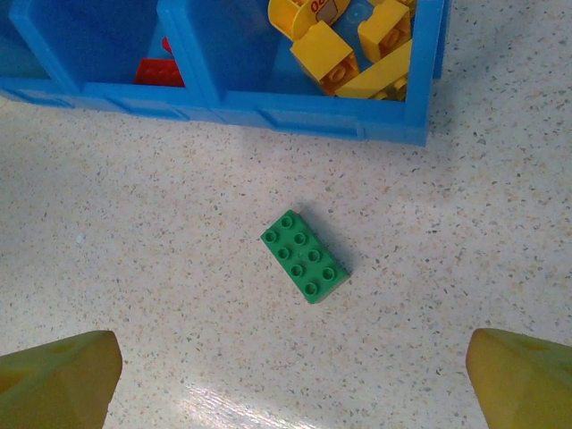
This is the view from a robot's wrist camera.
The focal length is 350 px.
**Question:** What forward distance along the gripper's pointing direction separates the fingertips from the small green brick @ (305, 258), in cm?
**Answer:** 14.2 centimetres

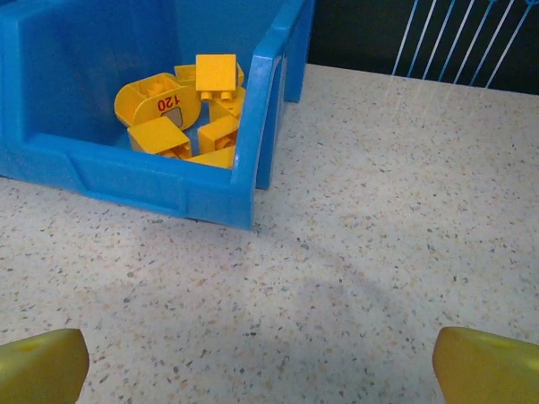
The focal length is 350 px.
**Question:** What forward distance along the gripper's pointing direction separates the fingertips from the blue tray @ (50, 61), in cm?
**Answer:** 16.4 centimetres

